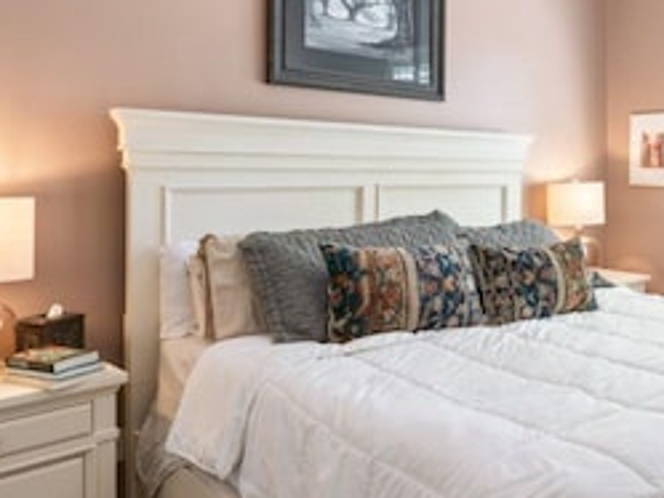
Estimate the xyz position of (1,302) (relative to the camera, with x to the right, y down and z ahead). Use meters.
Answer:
(-1.01, 0.16, 2.71)

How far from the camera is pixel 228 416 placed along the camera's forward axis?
87.9 inches

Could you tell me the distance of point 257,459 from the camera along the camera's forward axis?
2092mm

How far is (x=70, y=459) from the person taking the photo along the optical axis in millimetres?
2378

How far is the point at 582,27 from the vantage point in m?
4.23

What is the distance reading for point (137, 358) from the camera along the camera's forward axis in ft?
9.23

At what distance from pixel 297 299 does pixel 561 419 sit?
113 centimetres

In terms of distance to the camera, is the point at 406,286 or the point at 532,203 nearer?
the point at 406,286

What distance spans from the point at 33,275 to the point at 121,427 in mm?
618

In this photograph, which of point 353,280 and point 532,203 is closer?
point 353,280

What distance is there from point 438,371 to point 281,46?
1.71 m

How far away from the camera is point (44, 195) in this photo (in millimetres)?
2746

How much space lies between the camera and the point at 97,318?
2.85 m

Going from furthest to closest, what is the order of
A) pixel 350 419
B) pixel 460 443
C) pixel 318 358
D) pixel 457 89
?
pixel 457 89
pixel 318 358
pixel 350 419
pixel 460 443

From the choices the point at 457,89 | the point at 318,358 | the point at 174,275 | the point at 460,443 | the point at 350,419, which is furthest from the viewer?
the point at 457,89

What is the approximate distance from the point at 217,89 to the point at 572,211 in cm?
205

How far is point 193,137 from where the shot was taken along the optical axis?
2.85 m

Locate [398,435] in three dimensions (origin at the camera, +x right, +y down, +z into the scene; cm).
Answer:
(16, 41, 163)

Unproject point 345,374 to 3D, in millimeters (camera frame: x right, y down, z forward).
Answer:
(59, 342, 2054)

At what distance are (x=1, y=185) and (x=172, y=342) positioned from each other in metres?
0.74

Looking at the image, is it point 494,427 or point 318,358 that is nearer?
point 494,427

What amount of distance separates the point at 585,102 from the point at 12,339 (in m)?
3.28

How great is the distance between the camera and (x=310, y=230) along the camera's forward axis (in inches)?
115
